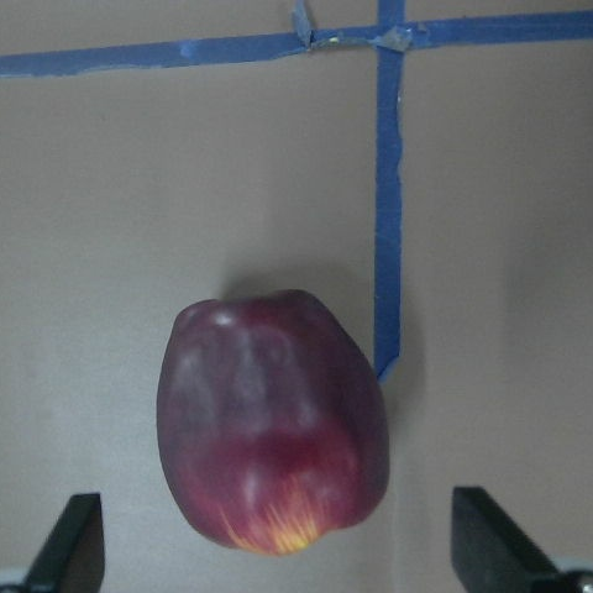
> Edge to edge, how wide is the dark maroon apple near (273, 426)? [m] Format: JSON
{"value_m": 0.078}
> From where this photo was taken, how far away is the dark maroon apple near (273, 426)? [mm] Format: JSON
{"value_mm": 176}
